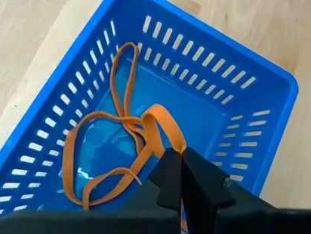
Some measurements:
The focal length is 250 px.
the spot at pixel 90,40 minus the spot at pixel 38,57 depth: -4.9 cm
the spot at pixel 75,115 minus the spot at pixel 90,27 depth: 2.7 cm
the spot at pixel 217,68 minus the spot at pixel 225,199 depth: 8.8 cm
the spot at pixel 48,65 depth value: 17.0 cm
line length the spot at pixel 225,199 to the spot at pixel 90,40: 9.7 cm
